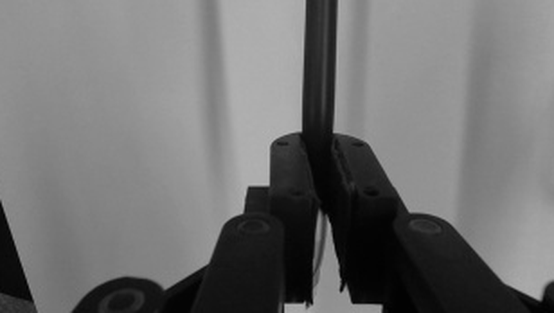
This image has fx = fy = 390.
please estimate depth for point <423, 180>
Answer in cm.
19.0 cm.
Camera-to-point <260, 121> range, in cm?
17.6 cm.
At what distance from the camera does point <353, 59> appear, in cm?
16.9 cm.
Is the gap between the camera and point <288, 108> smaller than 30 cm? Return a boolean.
True
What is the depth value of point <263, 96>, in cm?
17.2 cm.
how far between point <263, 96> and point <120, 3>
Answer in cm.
6.9 cm.
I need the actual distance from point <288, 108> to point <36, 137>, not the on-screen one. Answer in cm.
11.3 cm.
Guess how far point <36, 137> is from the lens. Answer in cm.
17.4 cm.
